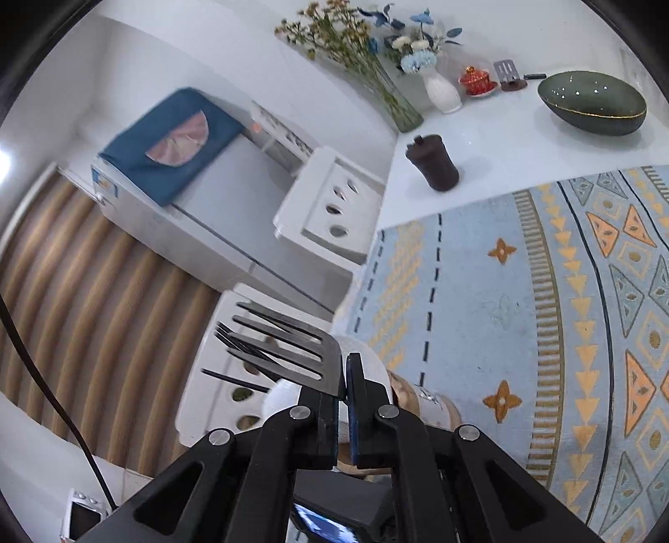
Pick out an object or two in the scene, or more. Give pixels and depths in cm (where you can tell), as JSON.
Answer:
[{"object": "fork", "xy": [241, 340]}, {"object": "black slotted spatula", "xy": [333, 362]}, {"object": "wooden holder", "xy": [422, 401], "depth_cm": 18.2}, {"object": "red cup", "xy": [477, 82]}, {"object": "green bowl", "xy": [591, 102]}, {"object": "dark pepper grinder", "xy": [435, 165], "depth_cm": 40.3}]

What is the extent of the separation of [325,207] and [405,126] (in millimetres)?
443

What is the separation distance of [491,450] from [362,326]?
360mm

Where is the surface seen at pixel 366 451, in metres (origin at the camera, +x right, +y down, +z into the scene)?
(0.009, 0.046, 0.066)

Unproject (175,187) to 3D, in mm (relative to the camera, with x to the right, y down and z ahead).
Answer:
(-574, -390, 733)

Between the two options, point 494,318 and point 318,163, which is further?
point 318,163

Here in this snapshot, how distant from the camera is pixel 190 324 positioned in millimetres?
1337

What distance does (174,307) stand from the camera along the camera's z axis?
1.283m

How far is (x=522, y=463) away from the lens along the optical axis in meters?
0.158

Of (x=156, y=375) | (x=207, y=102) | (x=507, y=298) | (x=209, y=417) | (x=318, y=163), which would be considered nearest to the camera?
(x=507, y=298)

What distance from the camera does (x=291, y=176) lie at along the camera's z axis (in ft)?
3.641

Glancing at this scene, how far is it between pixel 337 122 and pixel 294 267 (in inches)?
24.41

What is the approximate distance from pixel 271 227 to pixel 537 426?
1065 mm

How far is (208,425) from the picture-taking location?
42.6 centimetres

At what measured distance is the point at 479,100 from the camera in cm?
52.2

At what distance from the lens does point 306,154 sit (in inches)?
31.57

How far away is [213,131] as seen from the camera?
834mm

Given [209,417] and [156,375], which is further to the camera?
[156,375]
